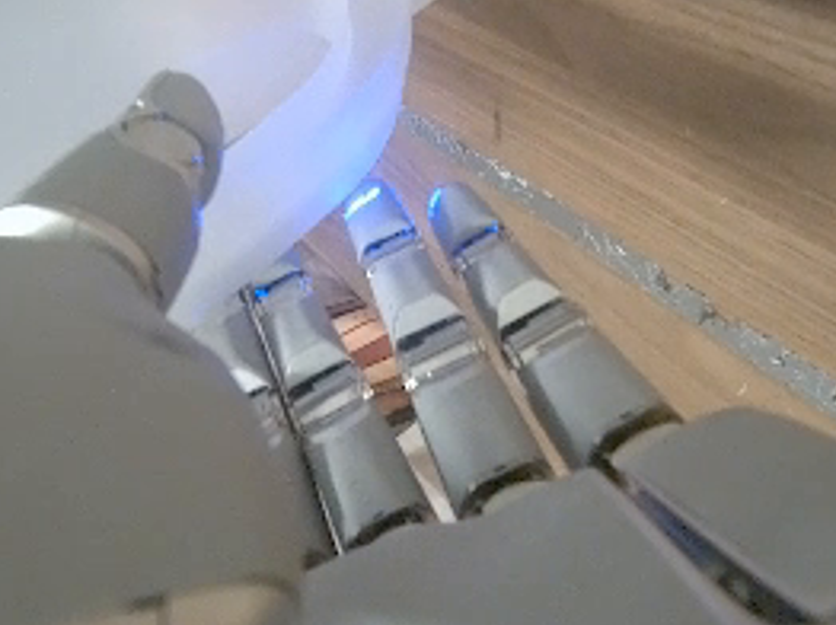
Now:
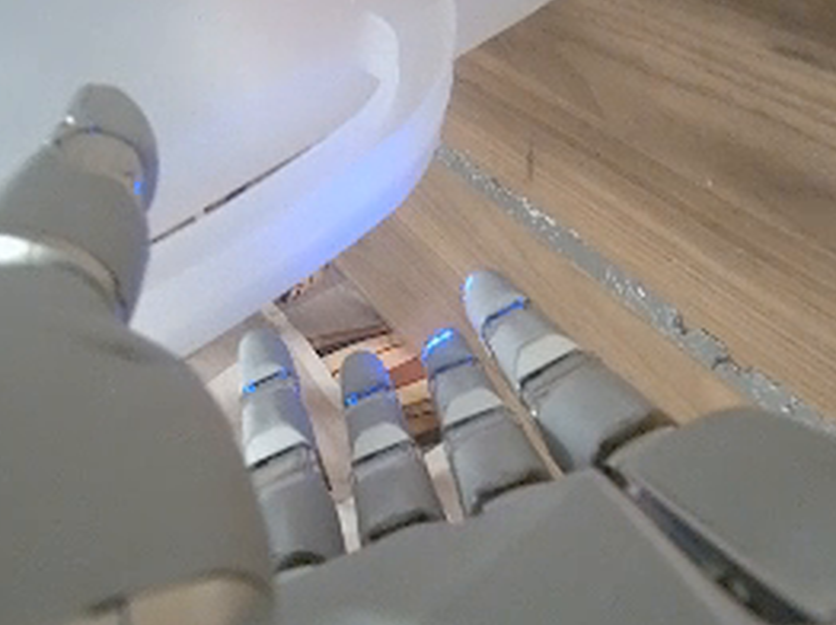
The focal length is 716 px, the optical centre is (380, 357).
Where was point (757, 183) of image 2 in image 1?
[739, 127]
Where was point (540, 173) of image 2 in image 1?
[509, 132]
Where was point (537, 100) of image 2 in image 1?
[501, 54]
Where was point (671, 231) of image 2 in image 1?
[649, 184]
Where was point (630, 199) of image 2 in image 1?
[604, 153]
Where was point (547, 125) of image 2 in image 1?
[513, 81]
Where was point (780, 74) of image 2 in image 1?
[759, 9]
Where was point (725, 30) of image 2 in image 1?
out of view
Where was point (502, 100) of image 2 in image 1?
[463, 57]
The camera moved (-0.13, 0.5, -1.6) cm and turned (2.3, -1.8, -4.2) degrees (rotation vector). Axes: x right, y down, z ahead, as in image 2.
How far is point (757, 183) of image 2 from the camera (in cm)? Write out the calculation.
In image 1: (739, 127)
Lens distortion: small, but non-square pixels can throw off triangulation
Depth ≈ 26.3 cm
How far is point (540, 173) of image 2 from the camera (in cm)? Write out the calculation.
In image 1: (509, 132)
Lens distortion: small, but non-square pixels can throw off triangulation
Depth ≈ 38.1 cm
